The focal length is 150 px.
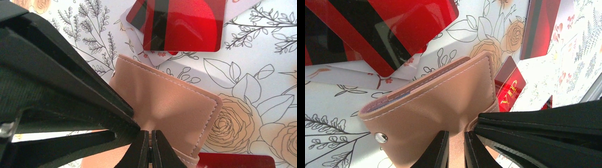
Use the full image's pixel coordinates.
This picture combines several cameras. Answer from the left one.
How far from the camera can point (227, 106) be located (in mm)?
96

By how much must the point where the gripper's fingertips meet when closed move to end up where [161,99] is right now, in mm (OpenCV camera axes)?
(7, -25, 4)

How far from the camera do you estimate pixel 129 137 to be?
0.09 m

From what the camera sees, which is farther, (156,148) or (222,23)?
(222,23)

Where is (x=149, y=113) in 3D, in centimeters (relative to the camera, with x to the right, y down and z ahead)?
(0.0, 1.9, 10.2)

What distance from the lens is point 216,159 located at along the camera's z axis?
3.84 inches

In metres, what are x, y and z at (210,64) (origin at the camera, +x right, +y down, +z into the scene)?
(0.041, -0.014, 0.100)

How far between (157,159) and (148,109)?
44 millimetres

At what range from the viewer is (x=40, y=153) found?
70 millimetres

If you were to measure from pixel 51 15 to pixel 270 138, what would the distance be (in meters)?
0.22

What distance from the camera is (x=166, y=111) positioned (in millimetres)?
97

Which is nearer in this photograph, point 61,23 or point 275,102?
point 275,102

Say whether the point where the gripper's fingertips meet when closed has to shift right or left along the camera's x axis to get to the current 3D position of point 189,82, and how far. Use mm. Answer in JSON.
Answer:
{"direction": "right", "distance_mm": 27}

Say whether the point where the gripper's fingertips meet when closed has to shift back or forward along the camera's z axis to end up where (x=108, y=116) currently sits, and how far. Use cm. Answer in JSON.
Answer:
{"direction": "back", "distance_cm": 2.2}

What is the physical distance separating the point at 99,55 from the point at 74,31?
42 mm

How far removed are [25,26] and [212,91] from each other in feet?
0.35

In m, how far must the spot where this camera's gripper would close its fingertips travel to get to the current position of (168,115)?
0.02

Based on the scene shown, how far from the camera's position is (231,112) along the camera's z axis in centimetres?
9.5

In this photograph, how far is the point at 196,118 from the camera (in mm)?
91

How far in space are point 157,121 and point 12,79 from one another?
7.7 centimetres

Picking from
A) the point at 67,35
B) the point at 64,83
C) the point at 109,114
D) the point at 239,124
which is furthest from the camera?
the point at 67,35

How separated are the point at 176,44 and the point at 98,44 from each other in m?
0.07

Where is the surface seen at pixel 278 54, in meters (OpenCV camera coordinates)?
(0.074, -0.018, 0.085)

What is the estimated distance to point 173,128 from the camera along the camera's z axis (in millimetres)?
95

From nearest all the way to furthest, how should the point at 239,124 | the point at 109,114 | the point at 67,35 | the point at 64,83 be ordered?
the point at 64,83, the point at 109,114, the point at 239,124, the point at 67,35

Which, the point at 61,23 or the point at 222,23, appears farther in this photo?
the point at 61,23

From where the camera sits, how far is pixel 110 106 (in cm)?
7.5
